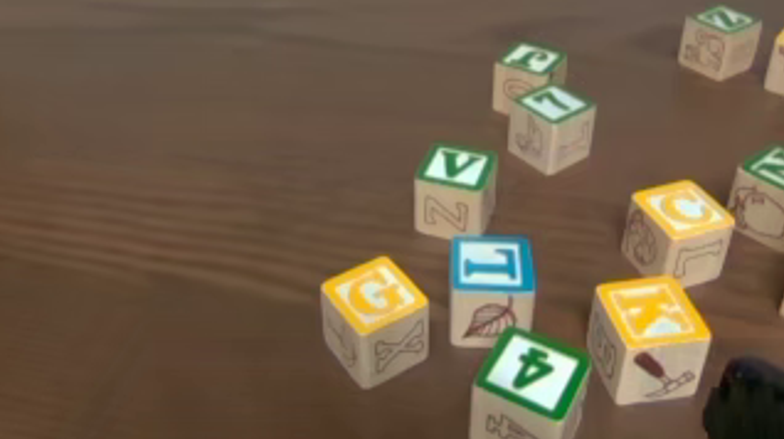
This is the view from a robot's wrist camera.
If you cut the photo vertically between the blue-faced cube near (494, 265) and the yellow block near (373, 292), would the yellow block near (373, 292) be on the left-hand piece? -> yes
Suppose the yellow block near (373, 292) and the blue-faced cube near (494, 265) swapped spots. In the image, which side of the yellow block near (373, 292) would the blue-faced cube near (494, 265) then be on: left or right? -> left
